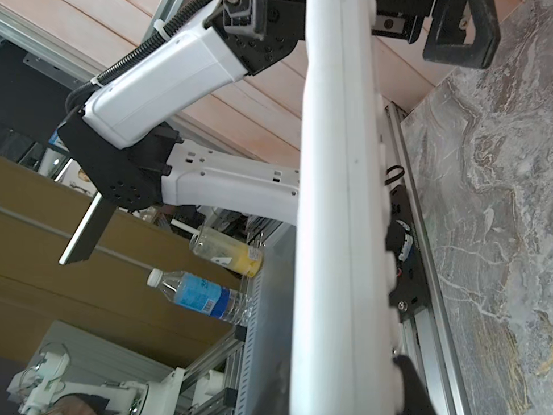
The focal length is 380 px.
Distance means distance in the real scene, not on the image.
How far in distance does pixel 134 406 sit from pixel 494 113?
0.983 meters

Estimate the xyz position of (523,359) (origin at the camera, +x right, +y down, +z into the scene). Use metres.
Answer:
(0.227, 0.130, 0.333)

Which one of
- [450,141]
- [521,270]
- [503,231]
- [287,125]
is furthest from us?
[287,125]

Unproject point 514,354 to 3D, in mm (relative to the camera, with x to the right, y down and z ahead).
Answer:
(225, 129, 343)

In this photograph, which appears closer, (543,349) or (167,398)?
(543,349)

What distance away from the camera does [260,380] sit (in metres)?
0.745

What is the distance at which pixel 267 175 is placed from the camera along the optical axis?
0.466 meters

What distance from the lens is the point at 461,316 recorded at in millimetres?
409

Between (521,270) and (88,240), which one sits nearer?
(521,270)

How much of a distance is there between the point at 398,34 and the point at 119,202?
1.164 feet

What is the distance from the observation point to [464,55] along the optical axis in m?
0.157

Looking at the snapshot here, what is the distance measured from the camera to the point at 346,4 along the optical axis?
0.279 ft

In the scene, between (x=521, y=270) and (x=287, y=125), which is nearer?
(x=521, y=270)

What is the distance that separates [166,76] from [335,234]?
31.6cm

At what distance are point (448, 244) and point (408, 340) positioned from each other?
0.121 meters

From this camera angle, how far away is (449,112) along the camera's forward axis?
0.557 meters

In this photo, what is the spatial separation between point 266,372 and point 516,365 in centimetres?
48.3

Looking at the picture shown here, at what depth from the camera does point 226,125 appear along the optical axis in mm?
821

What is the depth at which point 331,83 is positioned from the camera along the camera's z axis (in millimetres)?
81

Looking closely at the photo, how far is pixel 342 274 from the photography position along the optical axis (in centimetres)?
7.0

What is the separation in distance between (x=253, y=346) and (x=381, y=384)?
2.619ft

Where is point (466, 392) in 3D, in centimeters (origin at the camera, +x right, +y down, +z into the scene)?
(19.1, 17.1, 37.3)

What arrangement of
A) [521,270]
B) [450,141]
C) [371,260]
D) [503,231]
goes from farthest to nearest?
[450,141] > [503,231] > [521,270] > [371,260]
